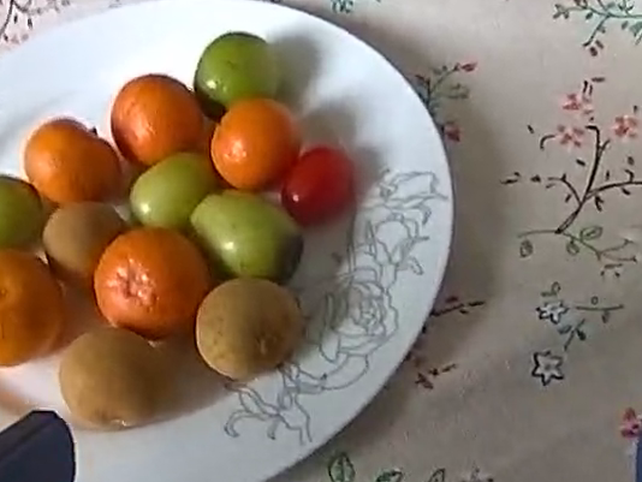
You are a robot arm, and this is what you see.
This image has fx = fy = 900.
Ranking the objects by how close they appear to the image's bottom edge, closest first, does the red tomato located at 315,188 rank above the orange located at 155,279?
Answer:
no
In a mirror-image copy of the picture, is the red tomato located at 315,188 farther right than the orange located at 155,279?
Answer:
no
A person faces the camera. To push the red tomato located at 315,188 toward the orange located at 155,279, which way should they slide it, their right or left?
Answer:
right
